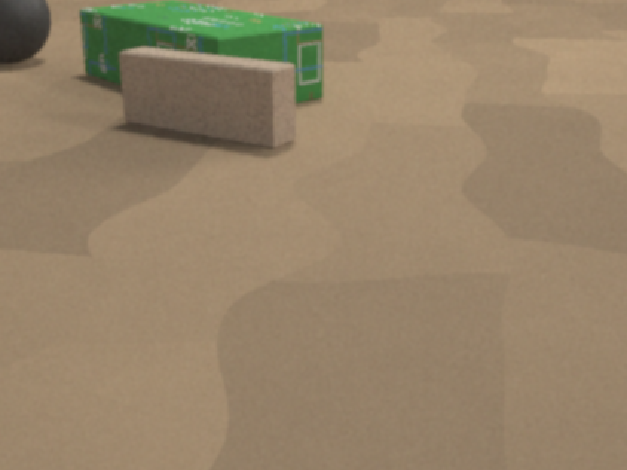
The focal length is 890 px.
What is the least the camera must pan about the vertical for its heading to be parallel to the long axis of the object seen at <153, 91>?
57 degrees
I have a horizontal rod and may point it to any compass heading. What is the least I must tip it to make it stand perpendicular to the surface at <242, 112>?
0 degrees
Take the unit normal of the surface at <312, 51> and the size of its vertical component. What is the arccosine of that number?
90 degrees
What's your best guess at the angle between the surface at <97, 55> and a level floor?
90 degrees
